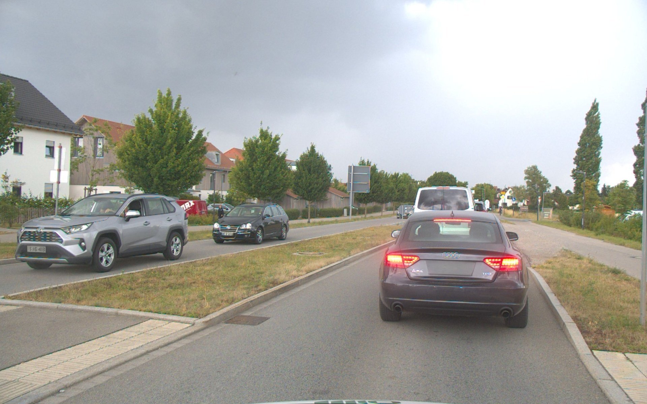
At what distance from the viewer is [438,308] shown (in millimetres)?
6047

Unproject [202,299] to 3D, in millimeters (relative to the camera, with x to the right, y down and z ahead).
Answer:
(-1896, 1440, 8179)

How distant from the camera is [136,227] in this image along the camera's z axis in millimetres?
12506

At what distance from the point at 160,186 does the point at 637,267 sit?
20497 millimetres

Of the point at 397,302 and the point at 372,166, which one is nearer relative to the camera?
the point at 397,302

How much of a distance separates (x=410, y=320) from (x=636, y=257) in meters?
14.3

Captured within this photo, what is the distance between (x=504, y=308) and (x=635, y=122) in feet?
253

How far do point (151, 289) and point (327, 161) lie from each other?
4252cm

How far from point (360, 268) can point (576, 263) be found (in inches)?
239

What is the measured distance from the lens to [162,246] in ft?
44.0

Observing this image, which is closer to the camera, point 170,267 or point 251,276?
point 251,276

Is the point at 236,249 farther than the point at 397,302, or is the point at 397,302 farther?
the point at 236,249

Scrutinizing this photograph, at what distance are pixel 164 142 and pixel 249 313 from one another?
2033 cm

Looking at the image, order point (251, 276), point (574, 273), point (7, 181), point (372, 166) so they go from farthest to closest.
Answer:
point (372, 166) > point (7, 181) > point (574, 273) > point (251, 276)

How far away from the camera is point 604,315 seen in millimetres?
7014

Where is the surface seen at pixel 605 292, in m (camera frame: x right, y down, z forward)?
(4.48, 1.45, 8.83)

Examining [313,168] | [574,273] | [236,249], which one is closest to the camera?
[574,273]

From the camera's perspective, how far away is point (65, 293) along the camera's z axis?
827 cm

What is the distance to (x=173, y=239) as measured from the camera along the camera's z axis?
13950 millimetres

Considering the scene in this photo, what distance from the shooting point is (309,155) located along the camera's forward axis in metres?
51.1

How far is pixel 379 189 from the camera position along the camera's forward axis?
2836 inches

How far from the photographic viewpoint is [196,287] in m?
9.22

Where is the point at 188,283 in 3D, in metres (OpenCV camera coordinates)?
(-2.47, 1.44, 9.61)
